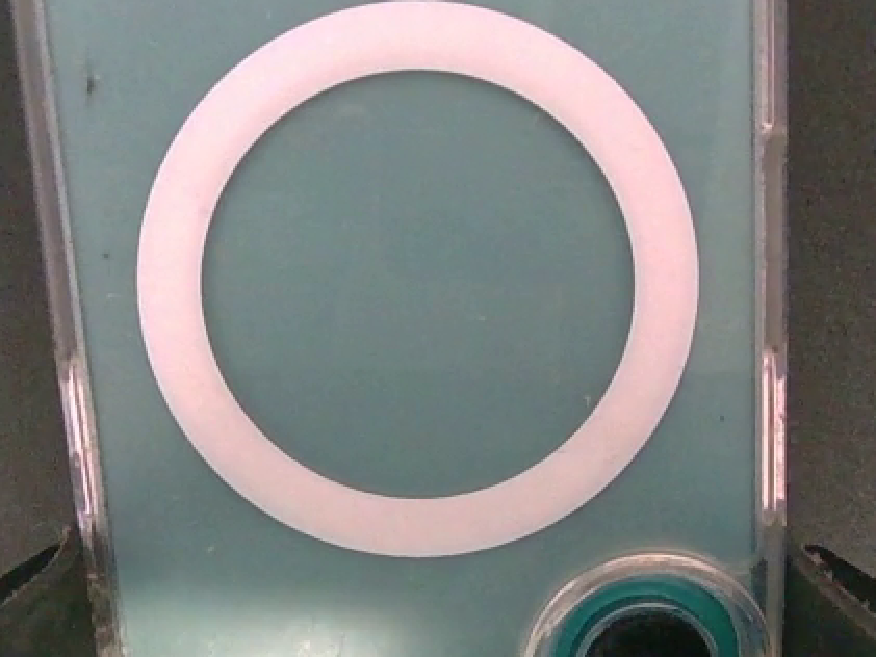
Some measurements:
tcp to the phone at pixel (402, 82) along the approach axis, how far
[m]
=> about 0.007 metres
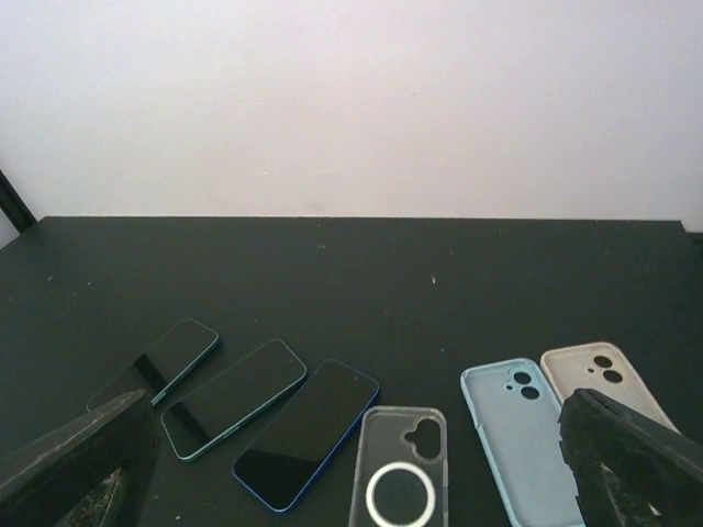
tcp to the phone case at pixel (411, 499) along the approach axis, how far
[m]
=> about 0.156 metres
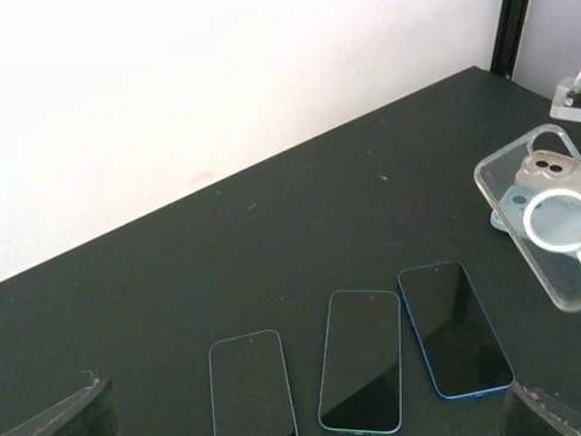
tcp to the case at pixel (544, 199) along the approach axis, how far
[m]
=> about 0.291 metres
